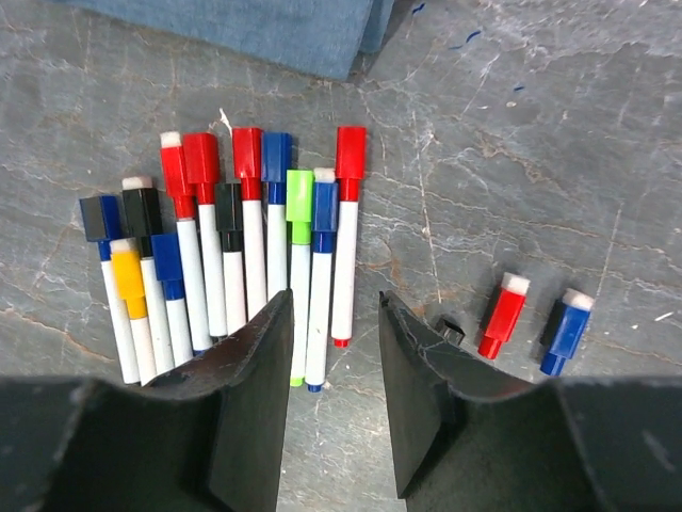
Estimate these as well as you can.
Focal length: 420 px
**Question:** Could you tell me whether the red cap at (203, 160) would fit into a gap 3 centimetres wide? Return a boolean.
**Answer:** True

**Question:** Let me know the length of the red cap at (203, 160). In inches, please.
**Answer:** Approximately 1.3 inches.

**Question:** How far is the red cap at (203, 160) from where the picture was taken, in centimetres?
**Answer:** Approximately 19.6 centimetres.

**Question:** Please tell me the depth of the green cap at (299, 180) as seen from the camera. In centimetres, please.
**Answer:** Approximately 19.2 centimetres.

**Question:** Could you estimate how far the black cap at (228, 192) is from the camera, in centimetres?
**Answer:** Approximately 19.8 centimetres.

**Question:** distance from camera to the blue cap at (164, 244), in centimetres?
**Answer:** Approximately 20.6 centimetres.

